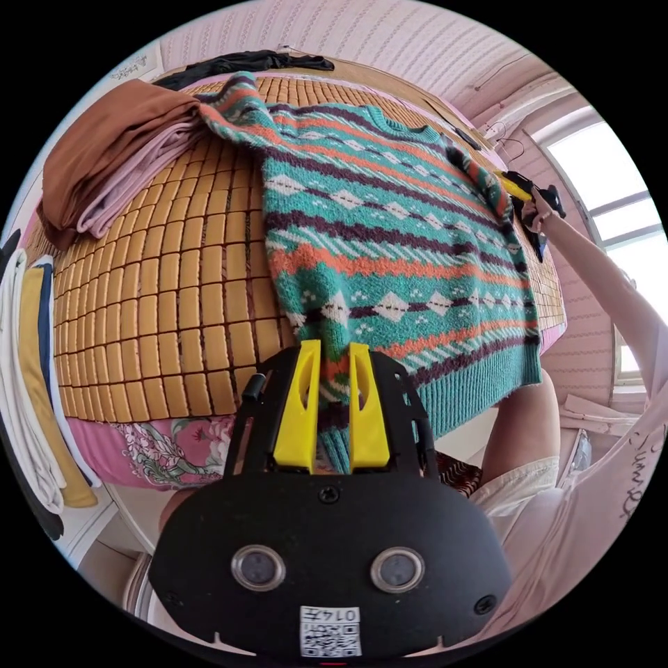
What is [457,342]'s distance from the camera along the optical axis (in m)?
0.24

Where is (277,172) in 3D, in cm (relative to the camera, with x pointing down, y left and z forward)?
(-19.3, 6.7, 16.7)

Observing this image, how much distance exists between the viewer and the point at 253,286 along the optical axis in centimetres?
18.3

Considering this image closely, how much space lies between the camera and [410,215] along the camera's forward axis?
0.23 meters

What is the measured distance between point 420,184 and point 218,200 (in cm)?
31.7

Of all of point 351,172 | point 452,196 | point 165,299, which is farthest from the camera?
point 452,196

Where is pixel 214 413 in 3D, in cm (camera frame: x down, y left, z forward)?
(7.0, 11.9, 16.2)

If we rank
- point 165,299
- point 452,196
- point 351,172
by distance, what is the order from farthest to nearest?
point 452,196 → point 351,172 → point 165,299

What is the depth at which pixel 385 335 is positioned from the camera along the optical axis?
0.674 ft

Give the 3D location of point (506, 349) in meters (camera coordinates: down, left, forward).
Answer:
(0.014, -0.313, 0.277)

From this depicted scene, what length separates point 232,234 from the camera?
0.582 ft

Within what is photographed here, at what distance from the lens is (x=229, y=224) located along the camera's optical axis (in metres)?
0.18

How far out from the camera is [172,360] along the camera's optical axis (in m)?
0.15

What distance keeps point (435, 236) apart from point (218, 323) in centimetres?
30.7

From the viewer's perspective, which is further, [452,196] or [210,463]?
[452,196]

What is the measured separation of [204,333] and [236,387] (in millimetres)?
62

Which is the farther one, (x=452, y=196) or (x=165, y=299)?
(x=452, y=196)

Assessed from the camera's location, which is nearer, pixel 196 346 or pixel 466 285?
pixel 196 346

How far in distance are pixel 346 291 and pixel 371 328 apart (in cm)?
4.6

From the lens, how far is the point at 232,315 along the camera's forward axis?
0.572 ft

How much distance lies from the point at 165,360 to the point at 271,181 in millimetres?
220

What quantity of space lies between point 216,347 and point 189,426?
0.294 feet

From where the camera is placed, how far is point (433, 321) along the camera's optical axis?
229 mm
